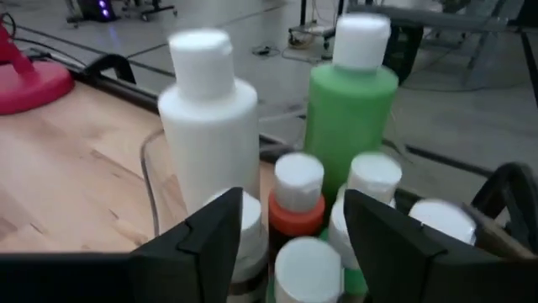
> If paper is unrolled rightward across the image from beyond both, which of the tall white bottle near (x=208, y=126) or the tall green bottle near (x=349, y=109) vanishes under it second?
the tall green bottle
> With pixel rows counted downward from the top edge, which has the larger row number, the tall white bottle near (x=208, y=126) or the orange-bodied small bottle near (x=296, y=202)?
the orange-bodied small bottle
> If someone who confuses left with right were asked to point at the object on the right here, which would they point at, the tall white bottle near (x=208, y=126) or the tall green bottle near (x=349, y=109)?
the tall white bottle
